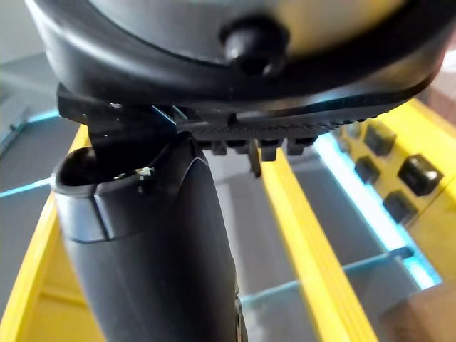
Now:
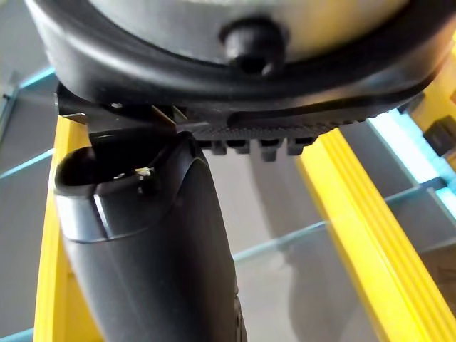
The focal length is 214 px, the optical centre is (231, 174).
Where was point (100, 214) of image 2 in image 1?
moved
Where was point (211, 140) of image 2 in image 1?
on the gripper
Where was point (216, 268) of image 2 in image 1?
on the gripper
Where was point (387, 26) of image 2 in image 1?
on the gripper
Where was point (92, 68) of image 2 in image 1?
on the gripper
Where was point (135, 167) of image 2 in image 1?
on the gripper
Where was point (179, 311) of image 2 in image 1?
on the gripper
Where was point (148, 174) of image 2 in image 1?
on the gripper
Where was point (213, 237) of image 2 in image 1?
on the gripper
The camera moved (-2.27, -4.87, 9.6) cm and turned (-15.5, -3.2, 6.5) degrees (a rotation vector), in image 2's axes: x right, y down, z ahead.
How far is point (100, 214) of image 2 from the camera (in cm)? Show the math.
Match in image 1: it moved, so can't triangulate
Depth ≈ 4.8 cm
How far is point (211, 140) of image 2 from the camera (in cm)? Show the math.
Match in image 1: it moves with the camera, so can't triangulate
Depth ≈ 8.6 cm
